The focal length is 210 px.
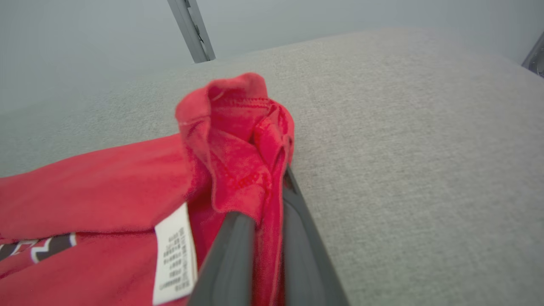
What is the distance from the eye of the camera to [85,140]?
199 millimetres

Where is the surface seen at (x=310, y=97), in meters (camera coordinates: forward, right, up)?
(0.193, 0.037, 0.049)

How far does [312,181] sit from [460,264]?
8.2cm

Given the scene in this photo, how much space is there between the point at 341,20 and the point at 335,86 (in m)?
0.44

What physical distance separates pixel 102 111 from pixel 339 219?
0.28m

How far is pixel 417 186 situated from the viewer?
0.12 m

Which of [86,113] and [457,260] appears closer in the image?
[457,260]

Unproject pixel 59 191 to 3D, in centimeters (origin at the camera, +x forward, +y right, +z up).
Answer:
(13.8, -14.8, -2.9)

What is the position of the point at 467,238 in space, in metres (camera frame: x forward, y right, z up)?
(0.099, 0.100, -0.045)

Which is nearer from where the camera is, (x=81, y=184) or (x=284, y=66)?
(x=81, y=184)

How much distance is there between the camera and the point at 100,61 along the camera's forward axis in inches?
21.75

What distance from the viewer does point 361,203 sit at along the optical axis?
12.0 centimetres

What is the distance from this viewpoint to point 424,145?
140mm

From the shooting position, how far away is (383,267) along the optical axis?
0.10m

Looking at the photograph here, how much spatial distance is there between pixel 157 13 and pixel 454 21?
30.32 inches

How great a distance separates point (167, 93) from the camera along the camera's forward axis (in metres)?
0.24

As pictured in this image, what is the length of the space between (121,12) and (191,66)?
14.26 inches

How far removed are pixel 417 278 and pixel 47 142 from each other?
334 millimetres

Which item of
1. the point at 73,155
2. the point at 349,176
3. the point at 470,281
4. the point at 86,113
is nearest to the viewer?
the point at 470,281

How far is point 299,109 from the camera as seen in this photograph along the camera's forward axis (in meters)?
0.18

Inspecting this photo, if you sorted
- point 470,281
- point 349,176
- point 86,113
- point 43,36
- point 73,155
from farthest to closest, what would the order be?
point 43,36, point 86,113, point 73,155, point 349,176, point 470,281

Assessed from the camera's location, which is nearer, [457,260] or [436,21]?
[457,260]

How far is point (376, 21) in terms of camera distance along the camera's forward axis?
0.53 meters
